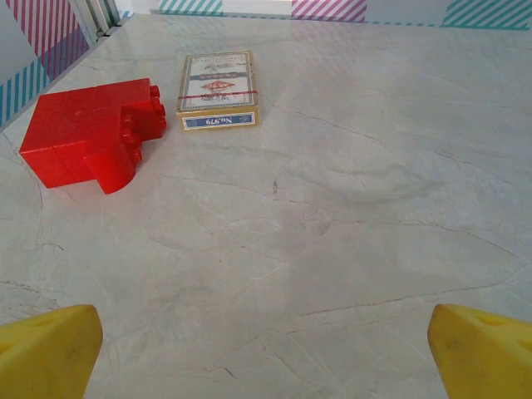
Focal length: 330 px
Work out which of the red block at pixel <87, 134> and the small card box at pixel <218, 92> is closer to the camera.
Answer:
the red block
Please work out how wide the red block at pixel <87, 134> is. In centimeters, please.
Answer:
9.1 centimetres
